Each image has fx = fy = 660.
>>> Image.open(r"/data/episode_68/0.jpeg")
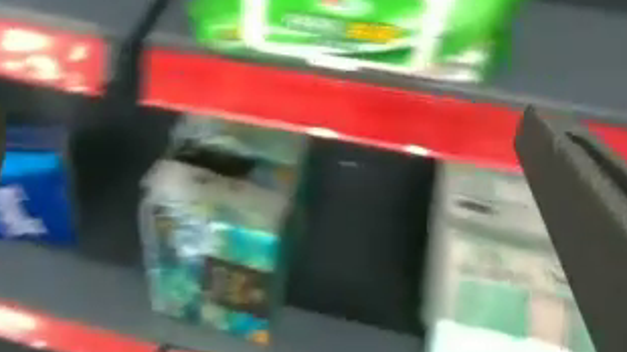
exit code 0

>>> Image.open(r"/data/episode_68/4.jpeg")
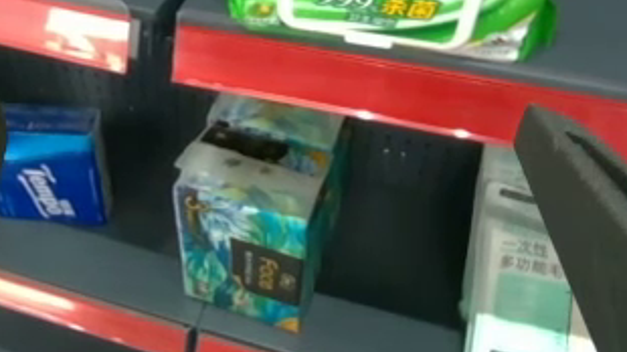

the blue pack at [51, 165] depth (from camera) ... 79.5 cm
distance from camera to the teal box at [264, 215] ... 64.7 cm
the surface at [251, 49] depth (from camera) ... 45.6 cm
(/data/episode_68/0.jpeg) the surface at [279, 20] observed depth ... 43.1 cm
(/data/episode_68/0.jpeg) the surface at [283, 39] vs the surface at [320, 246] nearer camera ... The surface at [283, 39]
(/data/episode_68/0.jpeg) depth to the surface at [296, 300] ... 83.2 cm
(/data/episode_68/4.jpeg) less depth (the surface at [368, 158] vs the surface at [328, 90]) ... The surface at [328, 90]
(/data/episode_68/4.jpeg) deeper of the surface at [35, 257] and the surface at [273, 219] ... The surface at [35, 257]
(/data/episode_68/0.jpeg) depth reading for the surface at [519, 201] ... 79.2 cm
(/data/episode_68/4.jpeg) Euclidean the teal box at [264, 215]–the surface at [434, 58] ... 26.9 cm
